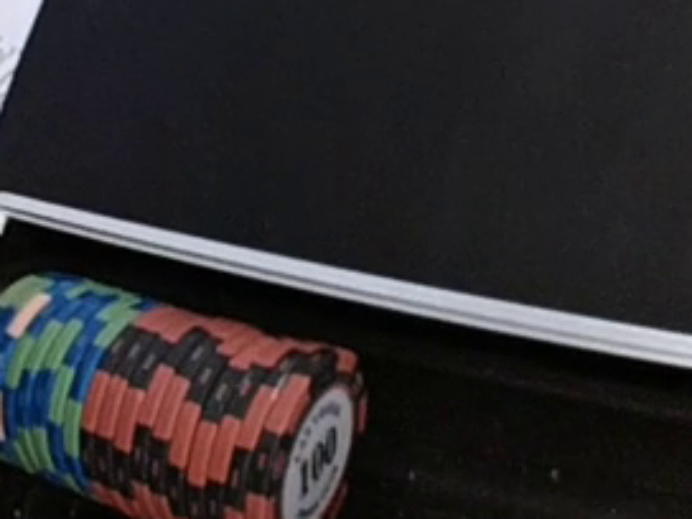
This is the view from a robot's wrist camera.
Query: If you measured straight from the spot at pixel <64, 395> to the spot at pixel <464, 438> with a ruler, what would you get?
Result: 0.071 m
Query: Could you check if the spot at pixel <230, 286> is closer to the camera than 0.2 m? (Y/N)
Result: Y
Query: When you look at this photo, can you tell me which of the two, the spot at pixel <62, 77> or the spot at pixel <64, 395>, is positioned farther away from the camera that took it?
Result: The spot at pixel <62, 77>
Query: the camera and the spot at pixel <352, 370> less than 0.4 m apart? (Y/N)
Result: Y
Query: Is it the spot at pixel <123, 347> or the spot at pixel <532, 232> that's farther from the camera?
Result: The spot at pixel <532, 232>
Query: So how far away from us is the spot at pixel <464, 438> in this picture?
Result: 0.157 m
